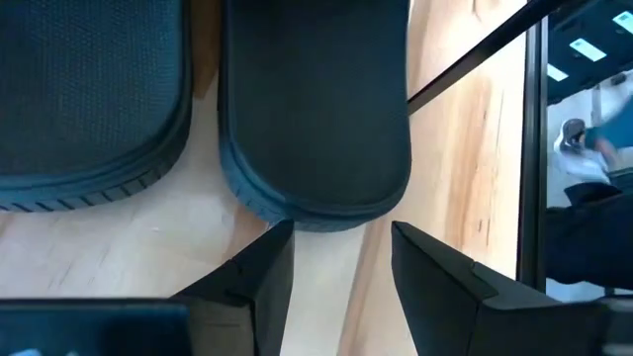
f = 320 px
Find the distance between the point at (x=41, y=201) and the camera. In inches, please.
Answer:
Looks like 3.6 in.
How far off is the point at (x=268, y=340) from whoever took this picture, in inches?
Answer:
The depth is 2.8 in.
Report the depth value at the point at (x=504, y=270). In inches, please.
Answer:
Close to 7.0 in.
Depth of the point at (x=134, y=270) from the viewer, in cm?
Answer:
Roughly 11.7 cm from the viewpoint.
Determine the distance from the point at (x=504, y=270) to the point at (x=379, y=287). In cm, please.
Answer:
That's roughly 8.1 cm.
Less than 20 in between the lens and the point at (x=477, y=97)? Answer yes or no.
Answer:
yes
